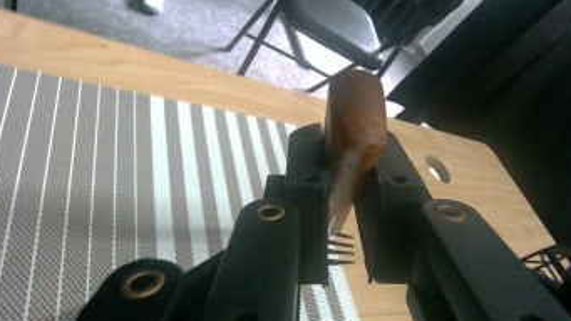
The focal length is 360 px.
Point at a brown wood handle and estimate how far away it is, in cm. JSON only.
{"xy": [352, 139], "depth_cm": 8.0}
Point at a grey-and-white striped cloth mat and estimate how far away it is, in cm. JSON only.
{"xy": [76, 178], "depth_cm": 22.5}
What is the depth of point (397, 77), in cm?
226.3
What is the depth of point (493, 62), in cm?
154.0
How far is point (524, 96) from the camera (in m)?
1.455
